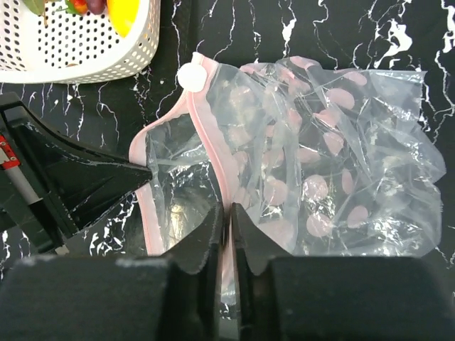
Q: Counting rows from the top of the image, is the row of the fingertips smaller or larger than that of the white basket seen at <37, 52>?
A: The row number is larger for the fingertips.
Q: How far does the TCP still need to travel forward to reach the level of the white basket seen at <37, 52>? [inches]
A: 11.5 in from the fingertips.
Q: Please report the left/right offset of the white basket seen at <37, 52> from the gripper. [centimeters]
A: Estimate: 26.3 cm left.
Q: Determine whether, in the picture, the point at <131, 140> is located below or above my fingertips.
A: In the picture, the point at <131, 140> is above the fingertips.
